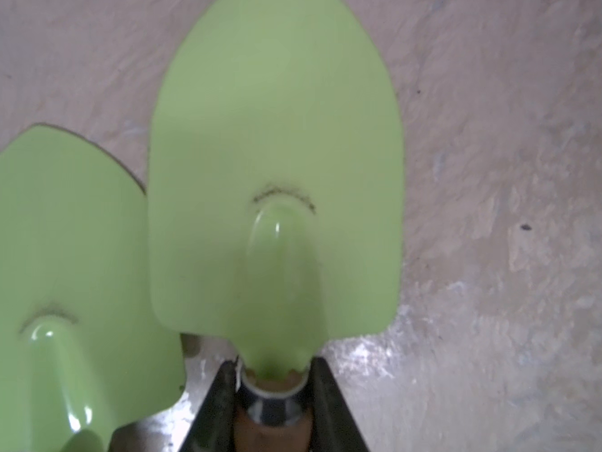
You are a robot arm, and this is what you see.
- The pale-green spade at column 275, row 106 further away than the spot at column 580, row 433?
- No
